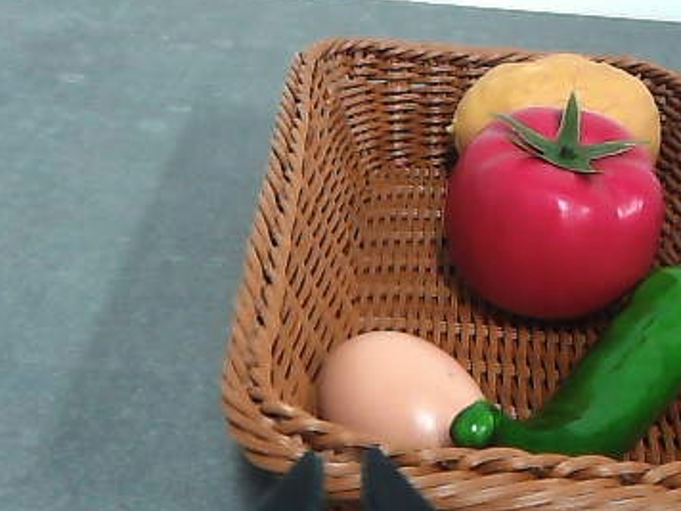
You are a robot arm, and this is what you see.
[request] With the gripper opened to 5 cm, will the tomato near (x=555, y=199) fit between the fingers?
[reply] No
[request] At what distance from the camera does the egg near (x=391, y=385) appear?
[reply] 25 cm
